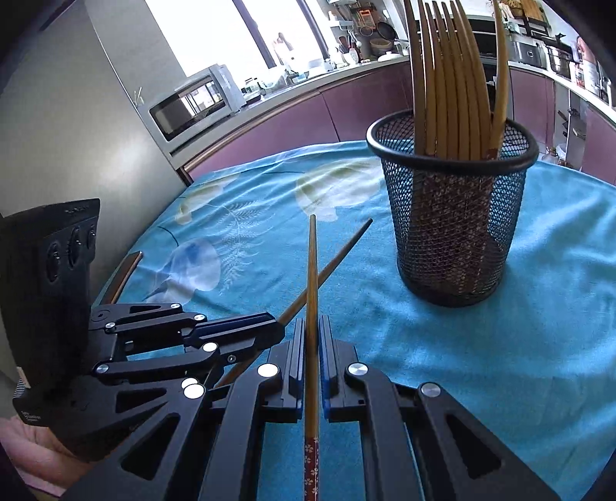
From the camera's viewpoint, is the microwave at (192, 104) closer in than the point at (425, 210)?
nope
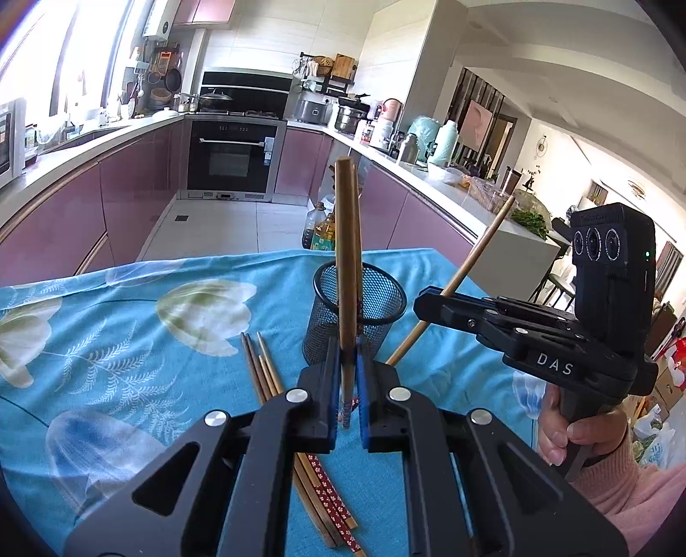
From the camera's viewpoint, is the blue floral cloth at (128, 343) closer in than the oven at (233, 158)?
yep
